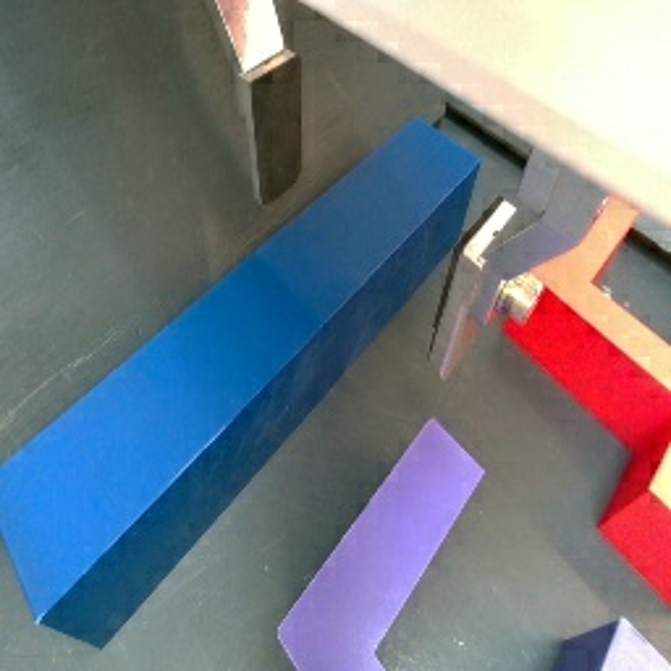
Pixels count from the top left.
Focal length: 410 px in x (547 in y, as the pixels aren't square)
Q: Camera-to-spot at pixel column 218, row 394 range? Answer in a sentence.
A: Seen from the camera, the spot at pixel column 218, row 394 lies at a depth of 126mm.
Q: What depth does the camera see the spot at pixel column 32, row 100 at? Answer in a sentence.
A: The camera's distance to the spot at pixel column 32, row 100 comes out to 138mm.
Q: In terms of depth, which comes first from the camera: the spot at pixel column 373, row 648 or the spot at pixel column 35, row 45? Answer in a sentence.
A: Between the spot at pixel column 373, row 648 and the spot at pixel column 35, row 45, the one more in the foreground is the spot at pixel column 373, row 648.
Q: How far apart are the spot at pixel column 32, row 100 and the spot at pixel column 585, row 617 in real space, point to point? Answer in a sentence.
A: The segment joining the spot at pixel column 32, row 100 and the spot at pixel column 585, row 617 has a length of 226mm.
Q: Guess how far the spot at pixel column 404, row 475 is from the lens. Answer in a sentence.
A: The camera sees the spot at pixel column 404, row 475 at a depth of 123mm.
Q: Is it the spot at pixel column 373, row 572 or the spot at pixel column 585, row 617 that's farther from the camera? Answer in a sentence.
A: In this photo, of the spot at pixel column 373, row 572 and the spot at pixel column 585, row 617, the more distant one is the spot at pixel column 585, row 617.
